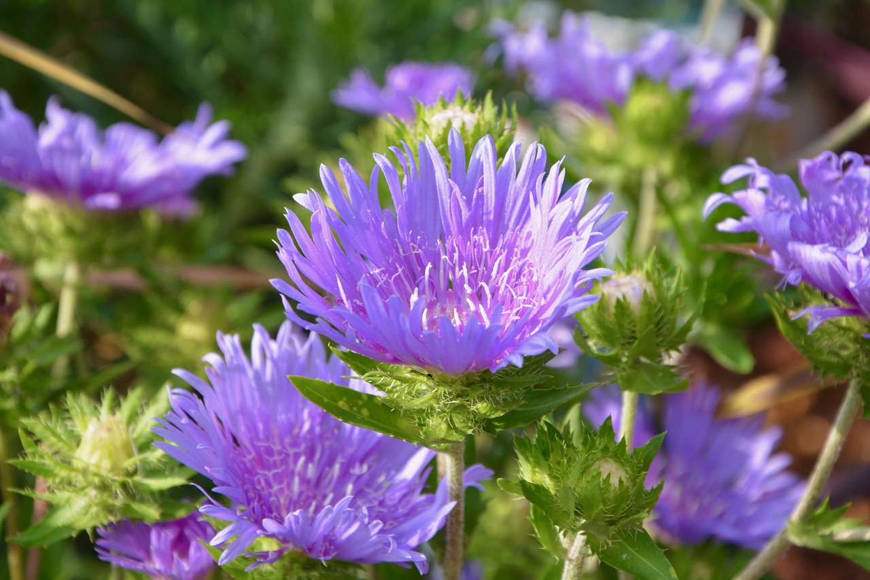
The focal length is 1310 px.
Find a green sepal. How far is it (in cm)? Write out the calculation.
Location: (363, 410)
Edges: (288, 377), (457, 441)
Apparent size = √((457 - 288)² + (441 - 377)²) = 181 px
Actual size ≈ 3.6 cm
Distance from the camera = focal length · actual size / apparent size = 1310 · 3.6 / 181 = 26.1 cm
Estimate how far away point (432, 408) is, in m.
0.26
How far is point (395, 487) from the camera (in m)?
0.29
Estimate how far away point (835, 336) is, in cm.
29.0
